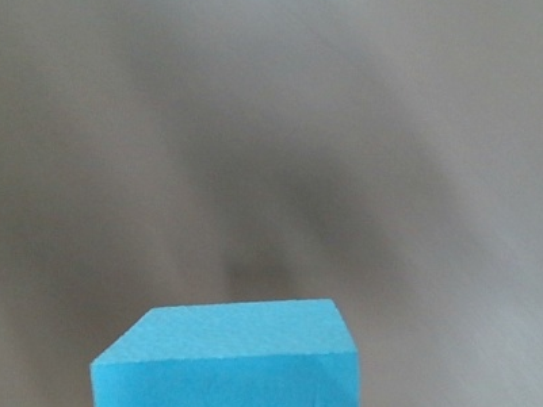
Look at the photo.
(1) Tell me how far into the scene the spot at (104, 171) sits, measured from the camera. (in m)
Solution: 0.323 metres
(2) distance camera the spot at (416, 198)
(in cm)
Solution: 27.5 centimetres
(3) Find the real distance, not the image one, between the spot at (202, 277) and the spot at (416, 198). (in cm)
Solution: 12.8 centimetres
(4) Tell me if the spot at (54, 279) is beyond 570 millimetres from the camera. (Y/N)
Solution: N
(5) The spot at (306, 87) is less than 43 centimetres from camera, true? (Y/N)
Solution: Y
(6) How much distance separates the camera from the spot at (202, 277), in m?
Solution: 0.303 metres
